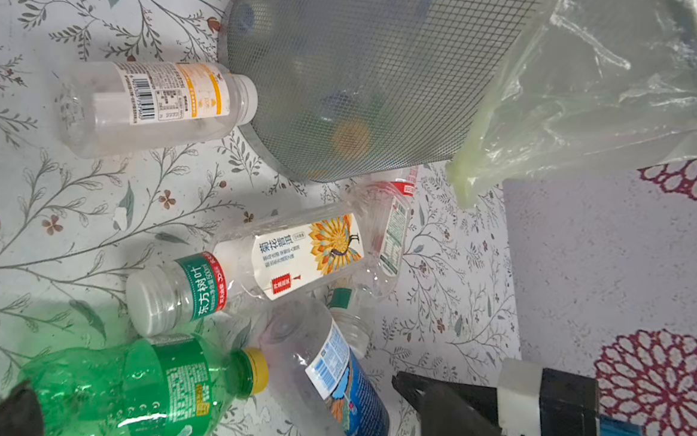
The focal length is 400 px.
[request] Tell me the distance from the viewpoint to the spot at [182, 67]. Answer in centimetres. A rough figure will do.
[reply] 26 centimetres
[request] Quick one: depth of the spot at [167, 97], in centimetres? A rough figure will do.
[reply] 24 centimetres
[request] So how far away from us is the spot at [85, 424] in this picture, in centimetres? A rough figure will do.
[reply] 19 centimetres
[request] Say the depth of the spot at [267, 175]. Answer in centimetres. A rough figure will do.
[reply] 38 centimetres
[request] What's the depth of the spot at [75, 11] in this frame, in centimetres? A rough figure will do.
[reply] 25 centimetres
[request] I want to know how far the spot at [273, 6] is from the camera. Answer in centimetres. A rough figure will do.
[reply] 31 centimetres
